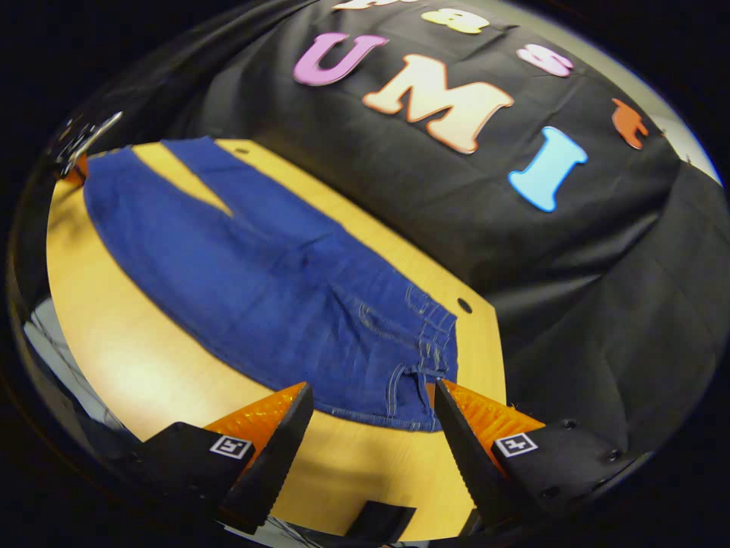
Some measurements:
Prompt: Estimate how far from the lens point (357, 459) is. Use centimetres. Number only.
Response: 18

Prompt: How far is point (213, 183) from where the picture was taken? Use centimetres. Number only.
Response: 41

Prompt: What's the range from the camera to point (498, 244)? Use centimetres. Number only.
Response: 57

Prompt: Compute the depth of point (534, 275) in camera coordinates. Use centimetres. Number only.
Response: 58

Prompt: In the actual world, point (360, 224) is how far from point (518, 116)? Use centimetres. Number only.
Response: 53

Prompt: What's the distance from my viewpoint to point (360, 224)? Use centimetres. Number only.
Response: 59

